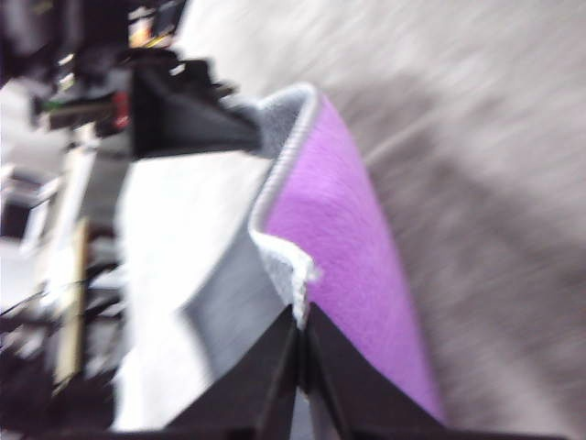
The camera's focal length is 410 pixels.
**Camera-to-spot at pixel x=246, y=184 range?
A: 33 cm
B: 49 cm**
A

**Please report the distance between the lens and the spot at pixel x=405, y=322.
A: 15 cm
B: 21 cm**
A

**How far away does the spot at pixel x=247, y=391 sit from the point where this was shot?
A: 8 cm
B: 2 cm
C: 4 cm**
A

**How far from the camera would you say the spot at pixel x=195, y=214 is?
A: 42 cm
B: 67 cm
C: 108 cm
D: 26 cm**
A

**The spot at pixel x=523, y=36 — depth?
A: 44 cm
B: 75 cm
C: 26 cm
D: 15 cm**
D

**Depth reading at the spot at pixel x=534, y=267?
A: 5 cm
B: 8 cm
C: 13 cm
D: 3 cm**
C

